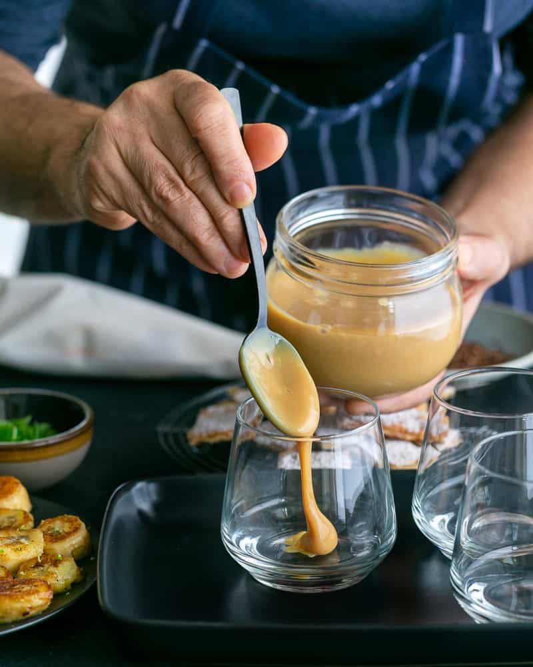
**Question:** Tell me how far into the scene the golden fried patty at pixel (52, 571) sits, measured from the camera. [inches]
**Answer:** 26.6 inches

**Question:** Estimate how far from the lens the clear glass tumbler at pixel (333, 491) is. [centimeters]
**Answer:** 66.9 centimeters

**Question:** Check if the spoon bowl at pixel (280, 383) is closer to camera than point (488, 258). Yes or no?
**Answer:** yes

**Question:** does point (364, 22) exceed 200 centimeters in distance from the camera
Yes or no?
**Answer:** no

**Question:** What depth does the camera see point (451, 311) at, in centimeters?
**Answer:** 80.0 centimeters

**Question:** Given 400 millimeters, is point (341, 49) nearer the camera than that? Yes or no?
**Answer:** no

